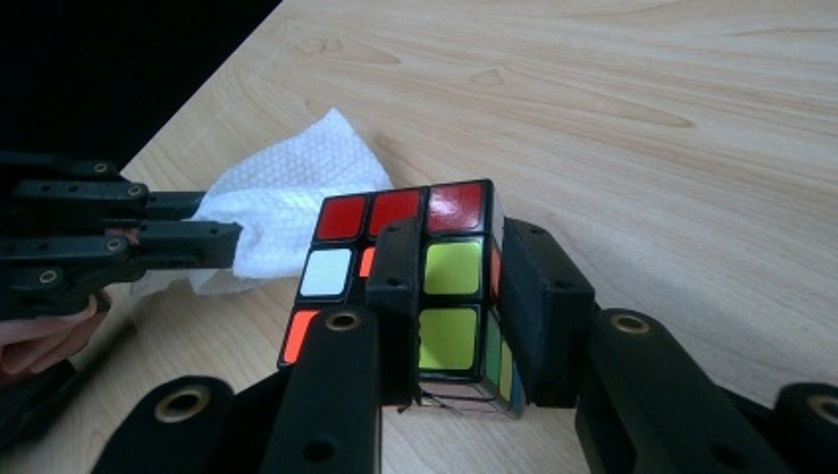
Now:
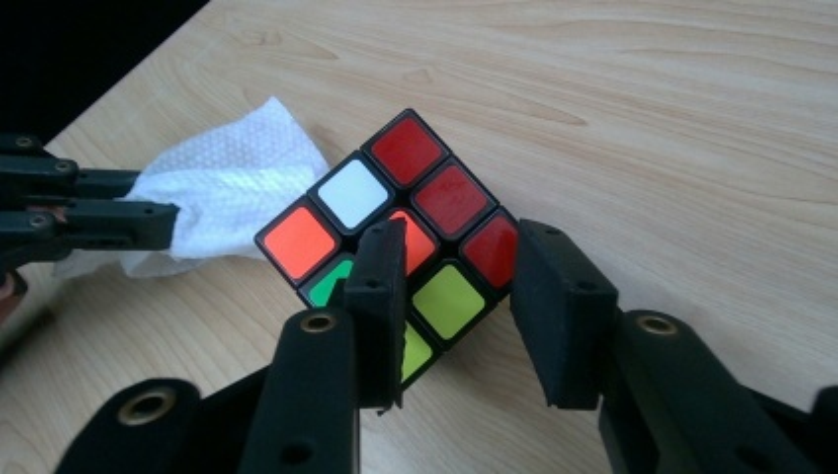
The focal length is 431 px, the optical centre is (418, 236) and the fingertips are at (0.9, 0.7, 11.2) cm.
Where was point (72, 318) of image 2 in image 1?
[151, 332]
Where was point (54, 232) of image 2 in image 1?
[128, 254]
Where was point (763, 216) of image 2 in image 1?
out of view
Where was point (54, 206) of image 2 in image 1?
[129, 228]
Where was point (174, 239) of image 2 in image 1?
[237, 259]
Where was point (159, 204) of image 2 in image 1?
[223, 224]
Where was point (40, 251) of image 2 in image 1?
[117, 274]
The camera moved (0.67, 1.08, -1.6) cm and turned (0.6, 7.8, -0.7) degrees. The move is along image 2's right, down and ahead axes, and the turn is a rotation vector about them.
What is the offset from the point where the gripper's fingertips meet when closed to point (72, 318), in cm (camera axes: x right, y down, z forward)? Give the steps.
Match in image 1: (151, 332)
Lens distortion: small
With the camera's turn undone = (151, 332) rotated by (-0.6, -7.8, 0.7) degrees = (60, 343)
Parallax in y = 343 - 318 = 25 px
Pixels from centre = 343 - 236 = 107 px
Depth = (focal length * move down - pixels from centre * move ahead) / parallax = (431 * 1.08 - 107 * (-1.6)) / 25 = (465.48 - (-171.2)) / 25 = 636.68 / 25 = 25.5 cm
Right of the camera ~ -20.7 cm
Down from the camera ~ 4.9 cm
From the fingertips = (right, down, depth) - fingertips = (-20.7, 4.9, 25.5) - (0.9, 0.7, 11.2) = (-21.6, 4.2, 14.3) cm
Is that point where the fingertips would close? no
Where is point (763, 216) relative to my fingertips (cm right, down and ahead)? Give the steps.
Match in image 1: out of view, so can't triangulate
Estimated depth ~ 14.4 cm
Right of the camera ~ 11.7 cm
Down from the camera ~ -0.7 cm
From the fingertips = (right, down, depth) - fingertips = (11.7, -0.7, 14.4) - (0.9, 0.7, 11.2) = (10.8, -1.4, 3.2) cm
Is that point where the fingertips would close? no
